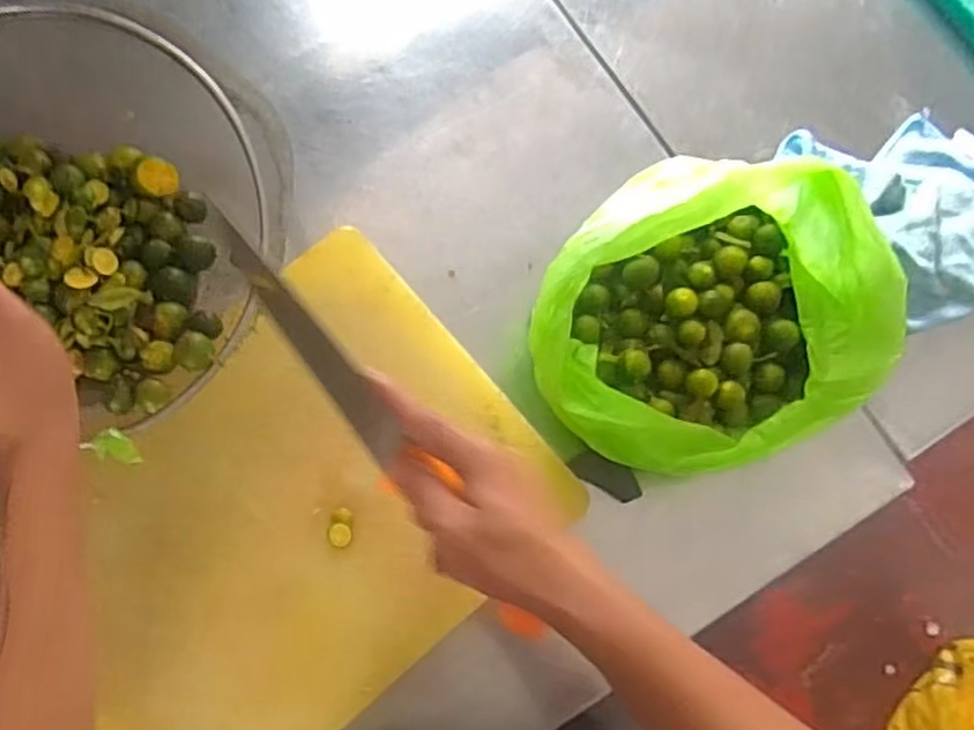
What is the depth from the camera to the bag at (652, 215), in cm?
55.9
